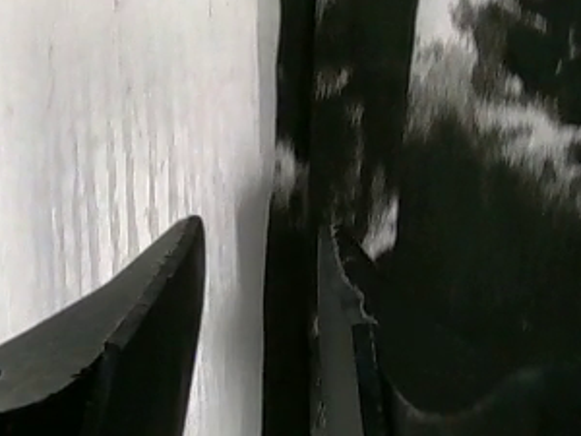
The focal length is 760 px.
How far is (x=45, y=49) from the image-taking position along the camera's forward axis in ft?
0.562

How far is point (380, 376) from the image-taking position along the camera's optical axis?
79mm

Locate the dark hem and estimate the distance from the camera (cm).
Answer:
(291,68), 16.2 cm

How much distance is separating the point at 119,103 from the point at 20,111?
0.023 metres

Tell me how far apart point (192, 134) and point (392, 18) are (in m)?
0.052

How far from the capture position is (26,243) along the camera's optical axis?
0.178m

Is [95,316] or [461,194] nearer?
[95,316]

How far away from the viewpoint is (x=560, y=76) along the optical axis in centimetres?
14.9

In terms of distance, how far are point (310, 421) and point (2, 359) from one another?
0.095m

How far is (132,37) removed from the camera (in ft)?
0.556

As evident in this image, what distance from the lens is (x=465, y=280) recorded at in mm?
155

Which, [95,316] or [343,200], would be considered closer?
[95,316]

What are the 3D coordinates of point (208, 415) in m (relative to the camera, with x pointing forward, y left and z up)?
(0.179, 0.019, -0.045)

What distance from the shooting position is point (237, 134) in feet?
0.560

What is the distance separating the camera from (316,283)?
6.32 inches

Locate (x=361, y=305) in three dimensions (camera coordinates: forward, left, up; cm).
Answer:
(10.1, -0.9, -1.1)

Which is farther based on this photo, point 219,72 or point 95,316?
point 219,72

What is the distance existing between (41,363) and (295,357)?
92 millimetres
